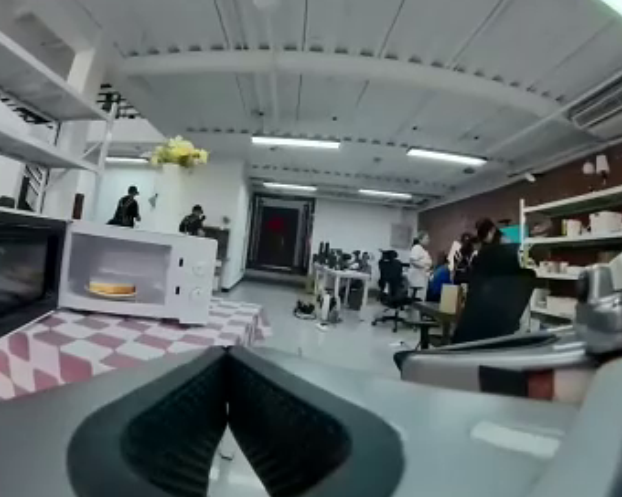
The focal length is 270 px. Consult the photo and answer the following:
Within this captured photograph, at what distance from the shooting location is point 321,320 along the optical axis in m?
4.096

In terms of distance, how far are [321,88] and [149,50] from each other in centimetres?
195.0

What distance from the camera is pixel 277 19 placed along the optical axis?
1847mm

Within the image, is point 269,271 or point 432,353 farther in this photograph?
point 269,271

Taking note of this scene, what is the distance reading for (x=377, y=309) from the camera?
16.265ft

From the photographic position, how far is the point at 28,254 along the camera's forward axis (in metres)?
0.379

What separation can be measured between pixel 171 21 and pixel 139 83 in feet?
3.660

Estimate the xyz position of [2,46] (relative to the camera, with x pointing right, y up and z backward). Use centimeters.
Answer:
(-140.7, 96.6, -56.4)

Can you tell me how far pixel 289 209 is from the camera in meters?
4.956

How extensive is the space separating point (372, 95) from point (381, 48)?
2.595 feet

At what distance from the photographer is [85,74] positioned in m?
1.564

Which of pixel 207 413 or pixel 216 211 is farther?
pixel 216 211

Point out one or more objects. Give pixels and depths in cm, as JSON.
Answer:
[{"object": "food", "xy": [112, 291], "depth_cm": 60.7}]

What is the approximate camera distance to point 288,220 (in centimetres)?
494.6

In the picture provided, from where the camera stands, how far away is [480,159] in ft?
12.263

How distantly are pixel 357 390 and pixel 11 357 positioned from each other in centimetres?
73.5

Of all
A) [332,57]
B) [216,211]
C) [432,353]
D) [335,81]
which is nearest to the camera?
[432,353]

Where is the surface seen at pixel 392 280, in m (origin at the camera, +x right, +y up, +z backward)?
(1.290, -0.510, -4.508)
